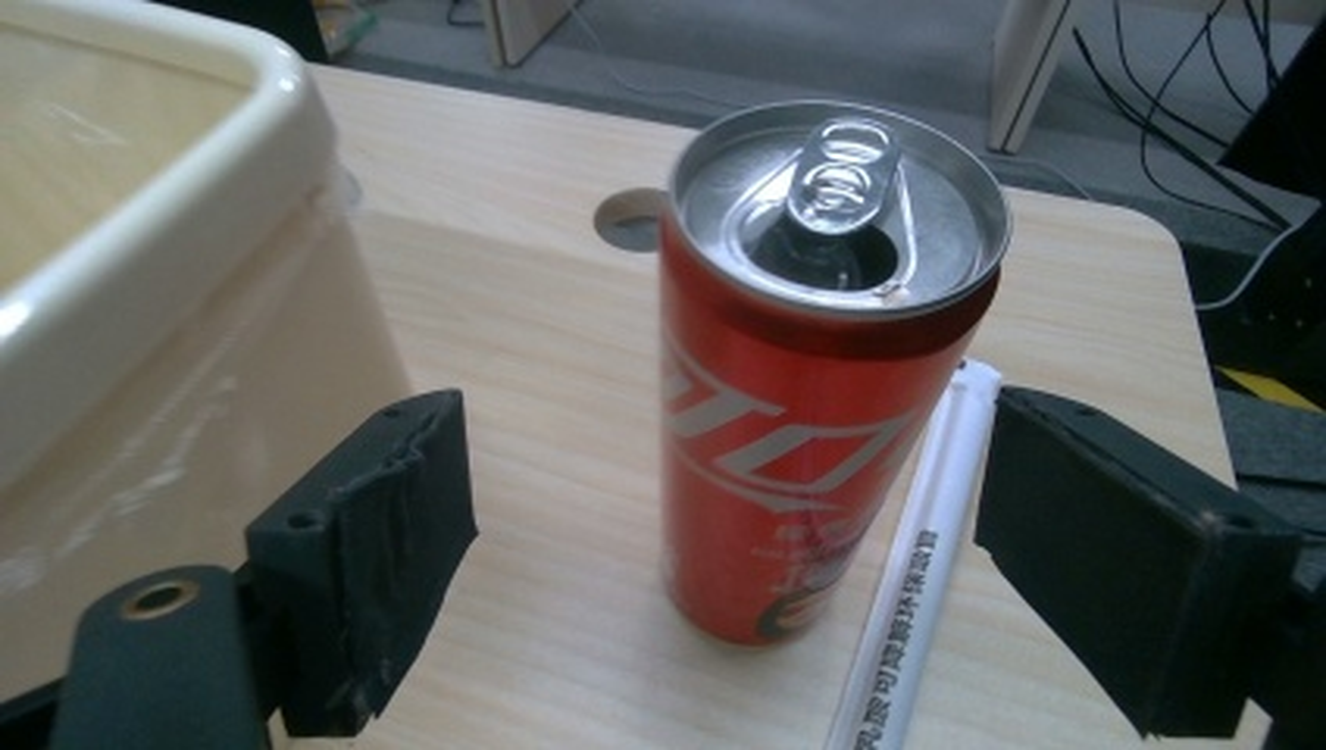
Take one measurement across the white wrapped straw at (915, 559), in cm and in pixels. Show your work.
Real size ~ 2.0 cm
Edge pixels: (889, 551), (951, 570)
Apparent size = sqrt((951 - 889)**2 + (570 - 551)**2) = 65 px
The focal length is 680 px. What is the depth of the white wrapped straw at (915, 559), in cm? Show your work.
Distance = focal length * real size / apparent size = 680 * 2.0 / 65 = 20.9 cm
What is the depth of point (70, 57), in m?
0.159
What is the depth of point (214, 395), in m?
0.125
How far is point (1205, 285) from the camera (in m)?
1.197
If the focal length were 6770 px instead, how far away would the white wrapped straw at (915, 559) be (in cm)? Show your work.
Distance = focal length * real size / apparent size = 6770 * 2.0 / 65 = 208.3 cm
